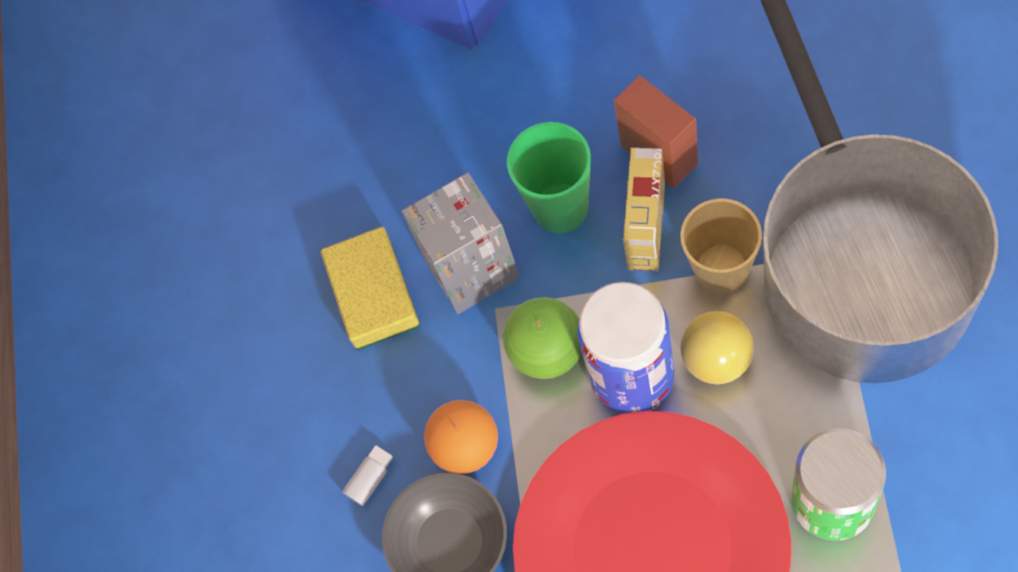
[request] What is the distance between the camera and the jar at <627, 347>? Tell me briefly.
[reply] About 1.31m from the camera.
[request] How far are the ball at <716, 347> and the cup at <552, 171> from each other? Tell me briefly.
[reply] Somewhere around 0.25m.
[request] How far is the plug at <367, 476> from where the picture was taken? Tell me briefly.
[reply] That's 1.44m.
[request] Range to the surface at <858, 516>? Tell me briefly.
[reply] Looks like 1.30m.
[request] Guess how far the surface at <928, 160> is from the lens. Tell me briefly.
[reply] That's 1.40m.
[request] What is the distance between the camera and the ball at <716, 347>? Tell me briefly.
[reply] The ball at <716, 347> sits about 1.39m away.
